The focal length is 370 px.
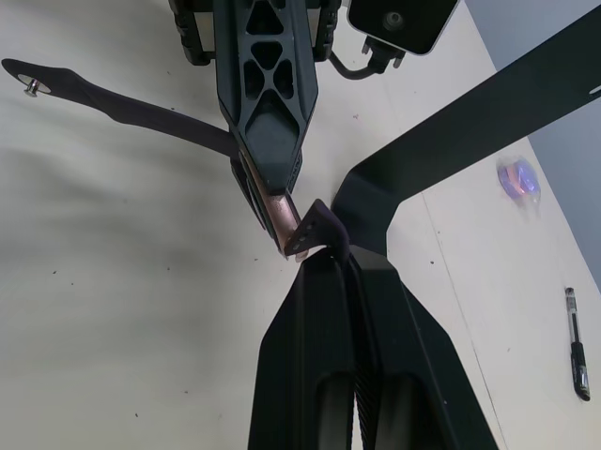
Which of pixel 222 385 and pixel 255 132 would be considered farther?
pixel 222 385

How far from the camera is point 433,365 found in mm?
61

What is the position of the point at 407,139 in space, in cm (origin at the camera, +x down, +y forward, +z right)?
(-4.8, 22.0, 6.2)

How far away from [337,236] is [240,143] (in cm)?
4.0

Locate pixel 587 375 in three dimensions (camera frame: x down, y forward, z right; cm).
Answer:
(16.2, 38.0, 29.5)

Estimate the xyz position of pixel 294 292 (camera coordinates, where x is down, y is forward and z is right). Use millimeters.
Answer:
(15, 75, -2)

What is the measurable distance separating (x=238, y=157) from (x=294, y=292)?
5.3 centimetres

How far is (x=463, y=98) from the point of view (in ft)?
0.613

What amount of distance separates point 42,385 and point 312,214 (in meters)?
0.116

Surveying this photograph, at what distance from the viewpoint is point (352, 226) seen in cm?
25.3

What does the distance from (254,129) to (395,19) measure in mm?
98

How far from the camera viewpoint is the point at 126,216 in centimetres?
16.5

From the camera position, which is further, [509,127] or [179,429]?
[509,127]

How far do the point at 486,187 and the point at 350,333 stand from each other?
433 mm

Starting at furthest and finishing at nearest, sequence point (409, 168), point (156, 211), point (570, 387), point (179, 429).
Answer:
point (570, 387) > point (409, 168) > point (156, 211) > point (179, 429)

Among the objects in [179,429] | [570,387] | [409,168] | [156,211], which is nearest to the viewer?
[179,429]

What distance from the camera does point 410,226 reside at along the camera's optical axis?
1.008 feet

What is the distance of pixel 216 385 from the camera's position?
0.160m

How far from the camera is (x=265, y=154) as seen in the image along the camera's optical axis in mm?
102

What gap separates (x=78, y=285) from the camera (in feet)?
0.469

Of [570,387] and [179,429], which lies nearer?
[179,429]

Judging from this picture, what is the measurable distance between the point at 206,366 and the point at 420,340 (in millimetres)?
124

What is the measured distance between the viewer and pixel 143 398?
14.1cm
